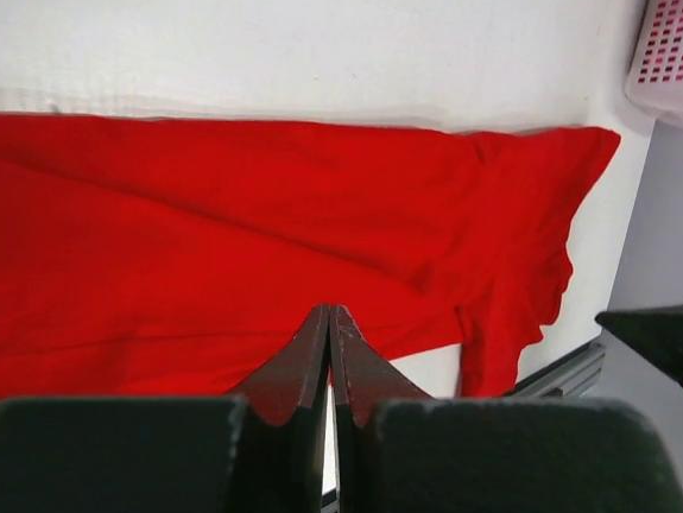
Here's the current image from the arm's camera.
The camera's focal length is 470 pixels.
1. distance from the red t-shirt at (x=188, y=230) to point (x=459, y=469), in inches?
8.0 in.
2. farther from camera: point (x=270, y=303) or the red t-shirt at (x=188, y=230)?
Point (x=270, y=303).
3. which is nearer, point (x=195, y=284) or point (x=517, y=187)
Point (x=195, y=284).
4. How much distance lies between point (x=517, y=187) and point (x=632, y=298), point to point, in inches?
19.8 in.
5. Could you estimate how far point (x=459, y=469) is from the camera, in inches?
1.2 in.
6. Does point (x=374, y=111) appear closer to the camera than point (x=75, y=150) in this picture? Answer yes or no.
No.
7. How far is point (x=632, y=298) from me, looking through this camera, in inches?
30.9 in.
